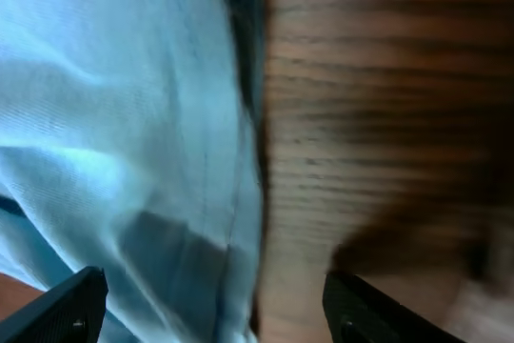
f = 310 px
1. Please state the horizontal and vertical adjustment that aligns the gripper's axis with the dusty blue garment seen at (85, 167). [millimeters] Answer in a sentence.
The offset is 44 millimeters left and 28 millimeters up.
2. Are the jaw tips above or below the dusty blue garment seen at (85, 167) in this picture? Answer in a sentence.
In the picture, the jaw tips are below the dusty blue garment seen at (85, 167).
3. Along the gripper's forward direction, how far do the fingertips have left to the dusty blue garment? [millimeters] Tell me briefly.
Around 24 millimeters to go.
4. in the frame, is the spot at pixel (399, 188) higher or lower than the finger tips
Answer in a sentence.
In the frame, the spot at pixel (399, 188) appears higher than the finger tips.
